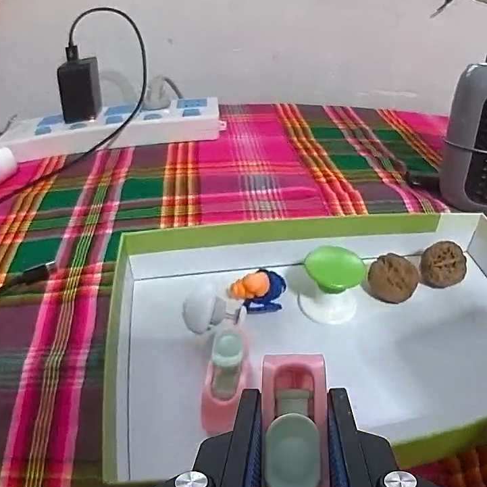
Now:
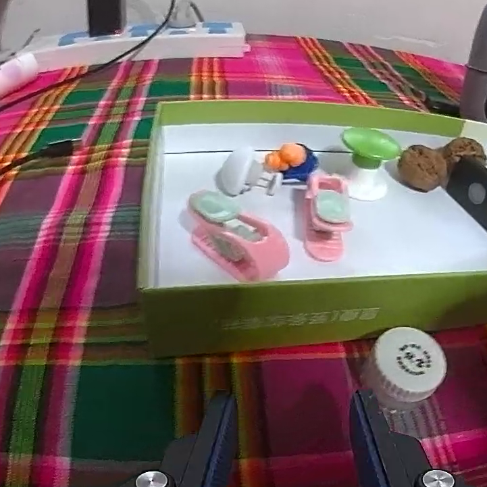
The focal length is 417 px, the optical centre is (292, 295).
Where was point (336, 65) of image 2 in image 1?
[313, 139]
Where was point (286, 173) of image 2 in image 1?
[252, 302]
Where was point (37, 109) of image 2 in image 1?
[15, 215]
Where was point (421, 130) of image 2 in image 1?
[394, 230]
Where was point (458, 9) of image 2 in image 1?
[440, 57]
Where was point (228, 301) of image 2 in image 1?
hidden
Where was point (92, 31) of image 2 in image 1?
[67, 117]
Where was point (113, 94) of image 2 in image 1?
[87, 197]
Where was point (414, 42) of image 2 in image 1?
[397, 96]
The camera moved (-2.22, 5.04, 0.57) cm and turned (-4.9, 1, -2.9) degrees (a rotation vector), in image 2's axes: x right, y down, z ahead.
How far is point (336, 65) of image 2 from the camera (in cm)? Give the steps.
Same point in image 1: (313, 139)
Lens distortion: too large to triangulate
Depth ≈ 40.6 cm
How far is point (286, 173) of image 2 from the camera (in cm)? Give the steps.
Same point in image 1: (252, 302)
Lens distortion: small
With the camera's turn undone = (252, 302) rotated by (4.9, -1, 2.9) degrees = (245, 264)
Disparity in y = 264 - 173 = 91 px
Pixels from centre = 264 - 295 = -31 px
Depth = (focal length × move down - pixels from centre × move ahead) / disparity = (417 × 5.04 - (-31) × 0.57) / 91 = (2101.68 - (-17.67)) / 91 = 2119.35 / 91 = 23.3 cm
